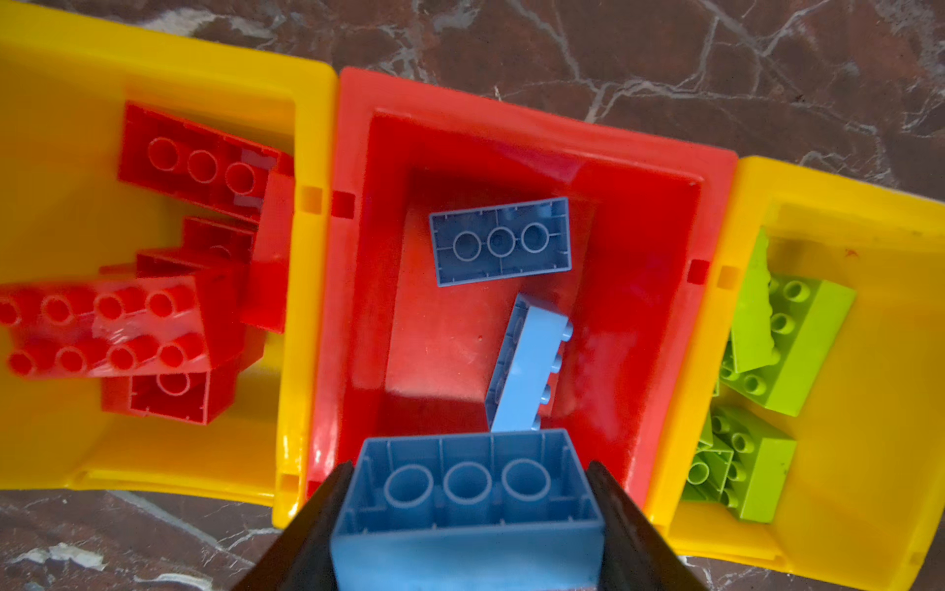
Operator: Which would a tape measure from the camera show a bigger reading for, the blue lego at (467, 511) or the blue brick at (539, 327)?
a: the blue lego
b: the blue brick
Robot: b: the blue brick
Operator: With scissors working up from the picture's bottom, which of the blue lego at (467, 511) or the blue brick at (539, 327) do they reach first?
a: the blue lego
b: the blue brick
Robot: a: the blue lego
